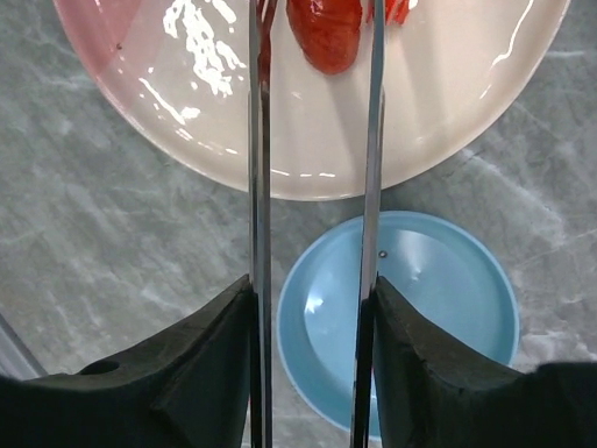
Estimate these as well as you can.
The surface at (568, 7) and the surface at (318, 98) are 11.1 centimeters apart.
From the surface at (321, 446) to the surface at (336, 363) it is 8.5 centimeters.
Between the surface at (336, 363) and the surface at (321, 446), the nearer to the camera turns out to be the surface at (336, 363).
